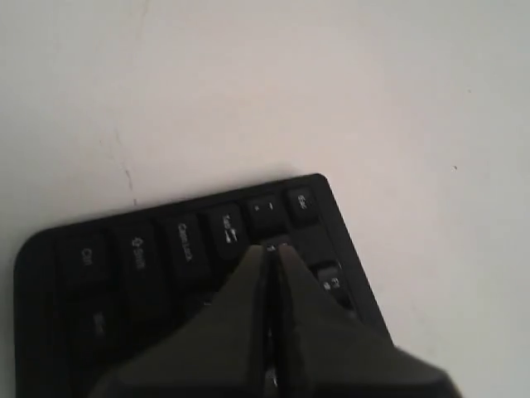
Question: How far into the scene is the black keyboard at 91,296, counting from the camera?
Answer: About 154 mm.

